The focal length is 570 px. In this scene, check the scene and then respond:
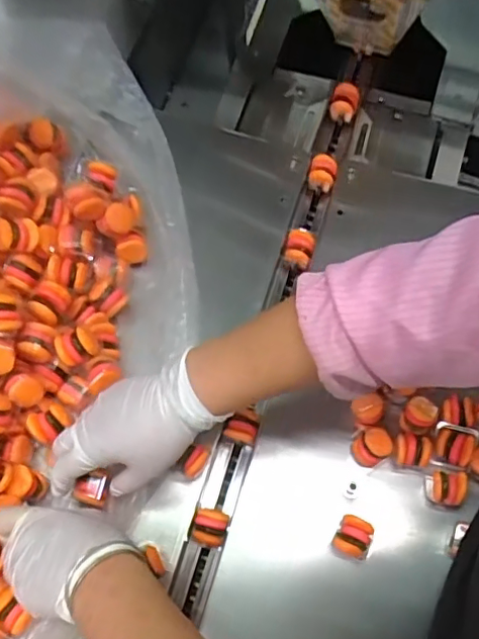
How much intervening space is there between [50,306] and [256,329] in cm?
21.6

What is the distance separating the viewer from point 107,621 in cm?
34.0

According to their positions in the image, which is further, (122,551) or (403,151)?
(403,151)

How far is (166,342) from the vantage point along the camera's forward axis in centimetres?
55.6

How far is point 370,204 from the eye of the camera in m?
0.869

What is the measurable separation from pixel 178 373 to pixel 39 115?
32.5 cm

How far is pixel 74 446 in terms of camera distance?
17.57 inches

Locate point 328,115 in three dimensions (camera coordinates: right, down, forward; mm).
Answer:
(109, -233, 723)

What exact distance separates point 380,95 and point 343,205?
0.184m

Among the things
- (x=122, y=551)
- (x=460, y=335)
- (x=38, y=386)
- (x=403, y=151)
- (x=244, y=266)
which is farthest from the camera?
(x=244, y=266)

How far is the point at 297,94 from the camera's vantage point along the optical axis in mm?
752

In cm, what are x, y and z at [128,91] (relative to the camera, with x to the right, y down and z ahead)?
(-10.7, -22.0, 63.8)

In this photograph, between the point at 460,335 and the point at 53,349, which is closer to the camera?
the point at 460,335

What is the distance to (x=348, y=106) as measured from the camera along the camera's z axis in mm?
708

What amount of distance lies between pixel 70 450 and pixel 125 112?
35.3cm

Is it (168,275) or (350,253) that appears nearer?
(168,275)

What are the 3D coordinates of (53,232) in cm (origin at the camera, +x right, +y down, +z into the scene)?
(-17.5, -7.7, 58.8)

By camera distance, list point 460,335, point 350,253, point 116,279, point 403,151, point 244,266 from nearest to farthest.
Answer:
point 460,335, point 116,279, point 403,151, point 350,253, point 244,266

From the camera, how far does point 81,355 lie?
20.74 inches

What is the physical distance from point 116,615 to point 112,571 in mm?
39

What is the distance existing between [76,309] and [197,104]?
1.922 feet

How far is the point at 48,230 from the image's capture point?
58.6 cm

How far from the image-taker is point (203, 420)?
1.417 ft
